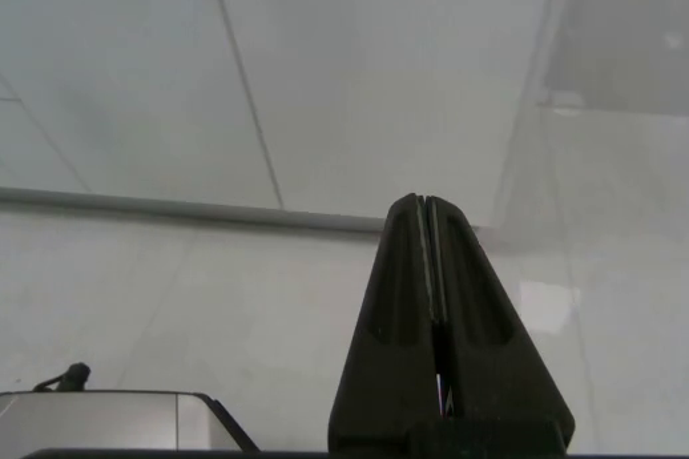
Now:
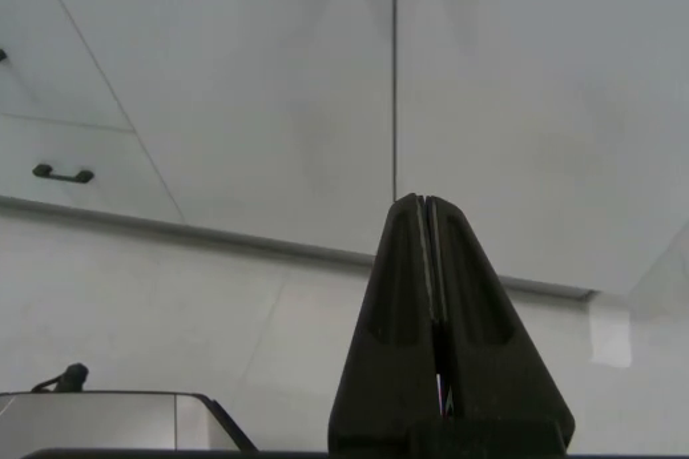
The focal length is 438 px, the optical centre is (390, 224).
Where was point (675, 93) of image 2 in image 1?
[455, 28]
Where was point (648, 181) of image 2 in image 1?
[462, 111]
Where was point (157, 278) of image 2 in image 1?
[69, 248]
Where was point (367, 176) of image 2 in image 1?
[238, 129]
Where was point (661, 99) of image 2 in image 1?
[447, 34]
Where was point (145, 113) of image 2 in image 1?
[27, 82]
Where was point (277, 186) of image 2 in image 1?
[162, 146]
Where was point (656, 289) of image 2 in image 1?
[525, 225]
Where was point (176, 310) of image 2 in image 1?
[86, 274]
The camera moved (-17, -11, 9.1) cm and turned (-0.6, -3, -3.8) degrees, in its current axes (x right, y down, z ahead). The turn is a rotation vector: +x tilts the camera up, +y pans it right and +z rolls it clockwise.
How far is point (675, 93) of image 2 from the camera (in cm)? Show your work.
In image 1: (455, 28)
Lens distortion: small
Without the rotation = (455, 28) rotated by (0.6, 3, 3.8) degrees = (492, 26)
Shift in x = 492 - 675 = -183 px
Pixels from centre = 492 - 390 = 102 px
Depth = (focal length · move right - pixels from centre · move ahead) / shift = (438 · (-17) - 102 · 9.1) / (-183) = (-7446 - 928.2) / (-183) = -8374.2 / (-183) = 45.8 cm
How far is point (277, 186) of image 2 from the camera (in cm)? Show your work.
In image 1: (162, 146)
Lens distortion: small
Without the rotation = (162, 146) rotated by (0.6, 3, 3.8) degrees = (196, 129)
Shift in x = 196 - 277 = -81 px
Pixels from centre = 196 - 390 = -194 px
Depth = (focal length · move right - pixels from centre · move ahead) / shift = (438 · (-17) - (-194) · 9.1) / (-81) = (-7446 - (-1765.4)) / (-81) = -5680.6 / (-81) = 70.1 cm
